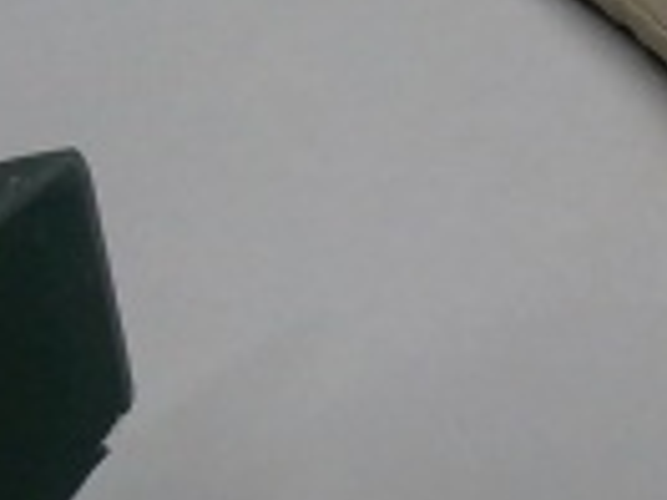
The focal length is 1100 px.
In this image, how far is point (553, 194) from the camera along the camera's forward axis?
17.4cm

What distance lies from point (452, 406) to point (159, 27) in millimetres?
103

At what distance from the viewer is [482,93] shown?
0.636ft

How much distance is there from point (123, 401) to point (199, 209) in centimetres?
8.9

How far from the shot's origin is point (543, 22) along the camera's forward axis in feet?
0.682

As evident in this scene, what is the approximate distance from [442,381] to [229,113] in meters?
0.068

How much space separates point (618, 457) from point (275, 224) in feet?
0.215

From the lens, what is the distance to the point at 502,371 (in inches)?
5.93

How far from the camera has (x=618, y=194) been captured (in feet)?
0.567

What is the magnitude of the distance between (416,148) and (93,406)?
4.17 inches

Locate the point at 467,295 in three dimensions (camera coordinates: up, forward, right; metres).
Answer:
(-0.007, 0.161, 0.020)

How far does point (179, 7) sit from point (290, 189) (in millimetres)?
57

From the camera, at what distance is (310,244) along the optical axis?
17.2 cm

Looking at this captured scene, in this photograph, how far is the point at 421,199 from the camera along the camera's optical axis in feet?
0.580

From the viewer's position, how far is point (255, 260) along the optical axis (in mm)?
171

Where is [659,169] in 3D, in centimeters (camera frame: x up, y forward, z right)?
(1.4, 17.6, 5.4)

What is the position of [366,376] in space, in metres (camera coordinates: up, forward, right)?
(-0.017, 0.153, 0.005)

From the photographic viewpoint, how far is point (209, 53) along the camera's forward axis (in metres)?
0.209
